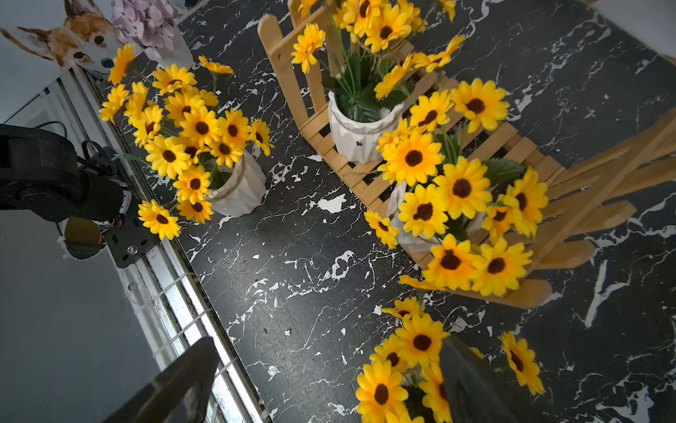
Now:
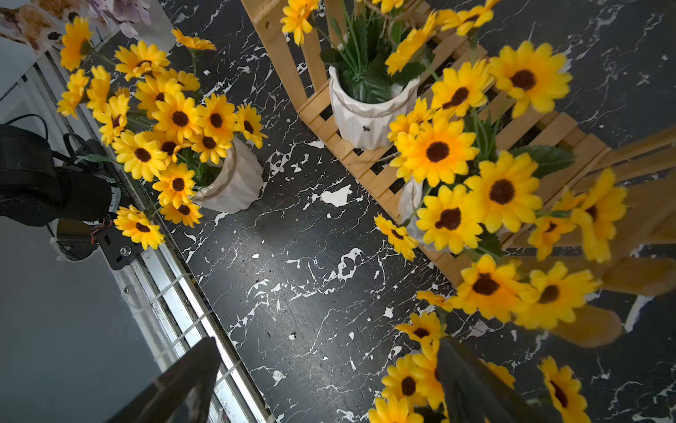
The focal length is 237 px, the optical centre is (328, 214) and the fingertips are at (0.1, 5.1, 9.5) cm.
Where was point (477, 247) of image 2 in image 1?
[445, 233]
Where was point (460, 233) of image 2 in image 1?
[432, 222]
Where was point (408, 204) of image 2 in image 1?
[394, 207]
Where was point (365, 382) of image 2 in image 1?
[355, 376]
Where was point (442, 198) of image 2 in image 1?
[418, 194]
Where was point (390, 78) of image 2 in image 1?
[378, 102]
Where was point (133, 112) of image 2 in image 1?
[164, 121]
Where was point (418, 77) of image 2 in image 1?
[402, 102]
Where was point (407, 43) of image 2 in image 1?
[390, 75]
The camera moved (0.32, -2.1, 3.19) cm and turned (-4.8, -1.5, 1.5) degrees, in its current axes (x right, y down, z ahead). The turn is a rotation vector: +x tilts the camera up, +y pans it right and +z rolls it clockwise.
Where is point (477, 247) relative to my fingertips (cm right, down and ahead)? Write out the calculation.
Same point in image 1: (445, 233)
Lens distortion: small
Without the rotation = (445, 233) rotated by (4.8, 1.5, -1.5) degrees = (453, 210)
Parallax in y = 210 - 247 = -37 px
Pixels from centre = 210 - 214 = -4 px
Depth = (focal length × move down - pixels from centre × move ahead) / parallax = (237 × (-2.1) - (-4) × 3.19) / (-37) = (-497.7 - (-12.76)) / (-37) = -484.94 / (-37) = 13.1 cm
Right of the camera = (x - centre x) × depth / focal length = (477 - 328) × 13.1 / 237 = 8.2 cm
Down from the camera = (y - centre y) × depth / focal length = (247 - 214) × 13.1 / 237 = 1.8 cm
Offset = (right, down, depth) - fingertips = (8.2, 1.8, 13.1) - (0.1, 5.1, 9.5) = (8.1, -3.3, 3.6) cm
Between the fingers? no
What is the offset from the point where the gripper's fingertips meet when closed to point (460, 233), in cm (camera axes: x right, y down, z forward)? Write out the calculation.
Same point in image 1: (432, 222)
Lens distortion: small
Without the rotation = (432, 222) rotated by (4.8, 1.5, -1.5) degrees = (440, 199)
Parallax in y = 199 - 233 = -34 px
Pixels from centre = 199 - 214 = -15 px
Depth = (focal length × move down - pixels from centre × move ahead) / parallax = (237 × (-2.1) - (-15) × 3.19) / (-34) = (-497.7 - (-47.85)) / (-34) = -449.85 / (-34) = 13.2 cm
Right of the camera = (x - centre x) × depth / focal length = (460 - 328) × 13.2 / 237 = 7.4 cm
Down from the camera = (y - centre y) × depth / focal length = (233 - 214) × 13.2 / 237 = 1.1 cm
Offset = (right, down, depth) - fingertips = (7.4, 1.1, 13.2) - (0.1, 5.1, 9.5) = (7.3, -4.0, 3.7) cm
Between the fingers? no
